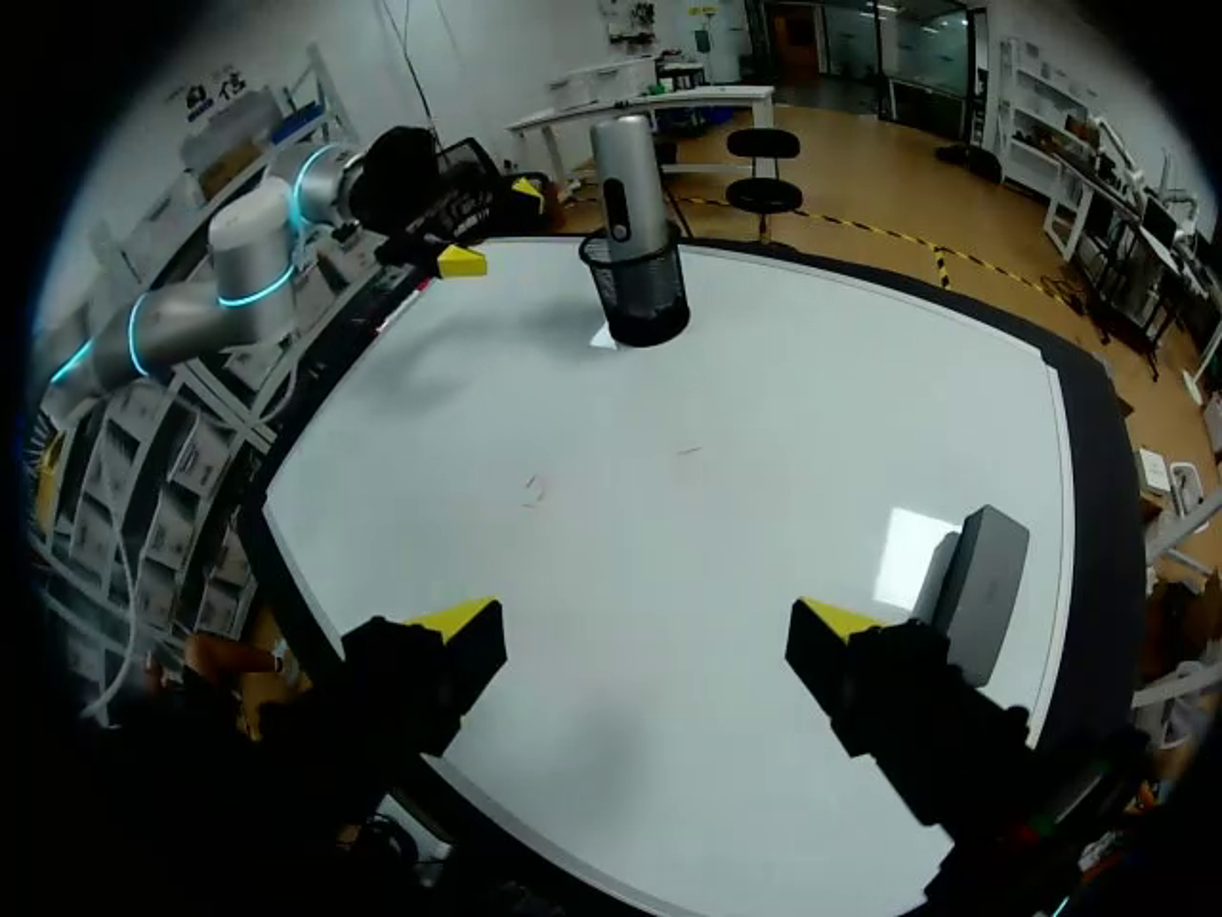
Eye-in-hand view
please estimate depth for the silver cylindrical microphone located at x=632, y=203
approximately 0.279 m
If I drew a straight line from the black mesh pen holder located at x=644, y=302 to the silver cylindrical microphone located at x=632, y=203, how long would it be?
approximately 0.090 m
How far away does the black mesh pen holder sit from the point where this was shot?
approximately 0.336 m
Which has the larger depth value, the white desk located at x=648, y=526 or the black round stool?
the black round stool
